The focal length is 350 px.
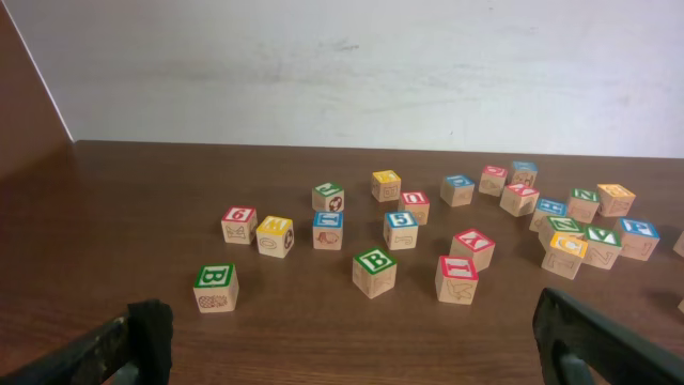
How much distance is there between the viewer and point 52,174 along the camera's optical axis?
0.537 meters

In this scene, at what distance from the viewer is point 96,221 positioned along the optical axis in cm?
42.7

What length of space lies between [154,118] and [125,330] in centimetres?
63.5

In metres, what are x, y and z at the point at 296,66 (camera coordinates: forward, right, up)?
(0.558, -0.074, 0.204)

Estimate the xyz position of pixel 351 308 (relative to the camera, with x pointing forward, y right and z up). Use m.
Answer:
(0.313, 0.008, -0.104)

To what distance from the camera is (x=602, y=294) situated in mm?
328

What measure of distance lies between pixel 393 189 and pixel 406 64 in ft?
0.709

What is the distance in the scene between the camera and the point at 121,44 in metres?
0.559

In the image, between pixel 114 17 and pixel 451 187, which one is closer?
pixel 451 187

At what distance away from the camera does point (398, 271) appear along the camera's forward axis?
13.99 inches

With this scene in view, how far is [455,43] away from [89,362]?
1.883ft

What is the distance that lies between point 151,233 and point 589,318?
43.6cm

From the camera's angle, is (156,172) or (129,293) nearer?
(129,293)

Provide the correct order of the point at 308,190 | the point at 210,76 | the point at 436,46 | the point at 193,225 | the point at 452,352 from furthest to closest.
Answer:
the point at 210,76 → the point at 436,46 → the point at 308,190 → the point at 193,225 → the point at 452,352

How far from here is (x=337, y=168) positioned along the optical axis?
559 mm

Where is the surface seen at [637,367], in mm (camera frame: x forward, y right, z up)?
(60, 52, -30)

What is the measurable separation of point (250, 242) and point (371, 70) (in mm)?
336

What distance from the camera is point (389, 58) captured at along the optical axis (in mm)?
543

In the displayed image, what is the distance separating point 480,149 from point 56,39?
2.412 feet

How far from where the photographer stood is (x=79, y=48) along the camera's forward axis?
1.857ft

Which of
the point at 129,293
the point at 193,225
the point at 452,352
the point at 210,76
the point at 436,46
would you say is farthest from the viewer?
the point at 210,76

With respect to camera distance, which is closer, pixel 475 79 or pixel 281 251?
pixel 281 251

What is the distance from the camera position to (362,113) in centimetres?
59.2
